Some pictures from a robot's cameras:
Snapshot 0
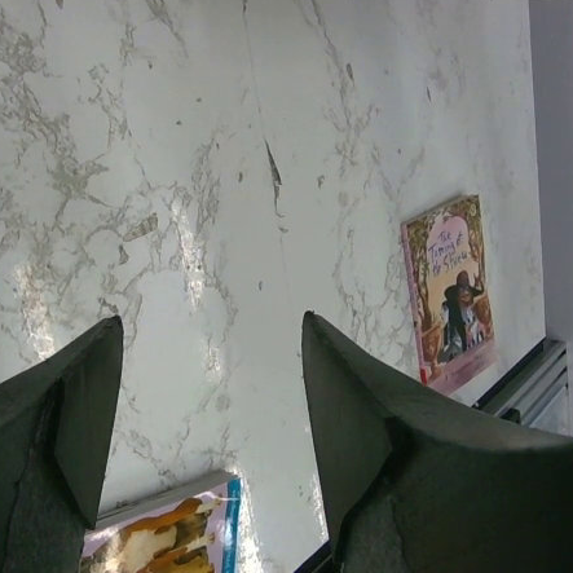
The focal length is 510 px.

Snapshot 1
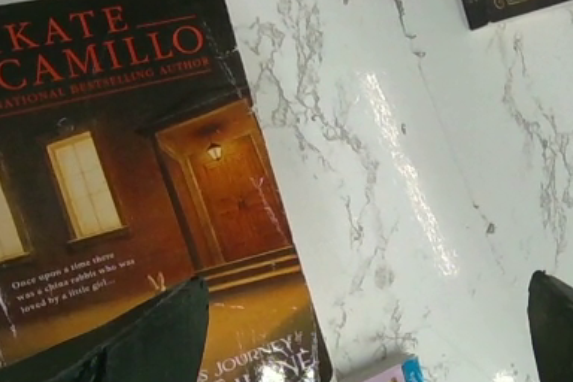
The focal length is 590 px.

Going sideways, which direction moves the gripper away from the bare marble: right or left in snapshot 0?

right

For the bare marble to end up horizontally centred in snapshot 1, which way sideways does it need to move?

left

